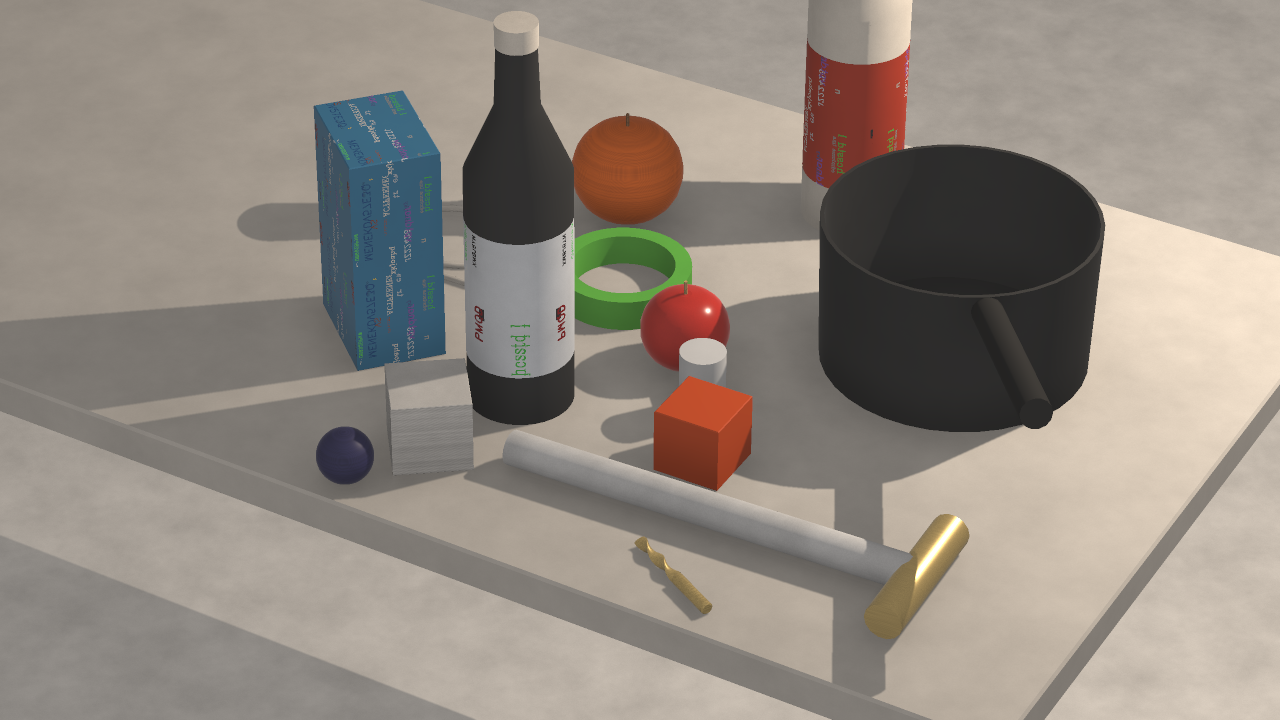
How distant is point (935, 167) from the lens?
2723mm

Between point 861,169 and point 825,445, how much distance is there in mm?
216

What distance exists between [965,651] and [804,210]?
1.720ft

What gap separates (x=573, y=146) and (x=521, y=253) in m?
0.401

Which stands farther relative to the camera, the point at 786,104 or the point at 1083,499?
the point at 786,104

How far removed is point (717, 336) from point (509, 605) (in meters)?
0.835

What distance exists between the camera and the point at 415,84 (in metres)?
3.007

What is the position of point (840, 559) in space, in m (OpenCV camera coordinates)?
(0.132, 0.131, 2.474)

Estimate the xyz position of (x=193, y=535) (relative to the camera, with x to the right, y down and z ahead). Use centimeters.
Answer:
(-41.8, 16.4, 351.4)

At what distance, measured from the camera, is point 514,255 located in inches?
100.12

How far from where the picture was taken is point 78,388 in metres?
2.656

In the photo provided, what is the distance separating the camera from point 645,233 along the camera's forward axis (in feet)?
9.134

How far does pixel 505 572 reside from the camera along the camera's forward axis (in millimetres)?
2496

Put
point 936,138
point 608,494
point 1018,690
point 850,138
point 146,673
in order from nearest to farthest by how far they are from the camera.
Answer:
1. point 1018,690
2. point 608,494
3. point 850,138
4. point 146,673
5. point 936,138

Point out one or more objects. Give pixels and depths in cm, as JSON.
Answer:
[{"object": "cube", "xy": [429, 416], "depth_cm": 254.9}, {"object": "bottle", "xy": [519, 244], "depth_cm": 253.8}]

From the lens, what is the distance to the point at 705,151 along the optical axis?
2926 mm

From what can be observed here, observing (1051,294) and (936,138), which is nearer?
(1051,294)

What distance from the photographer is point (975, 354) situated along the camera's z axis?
2.581 meters
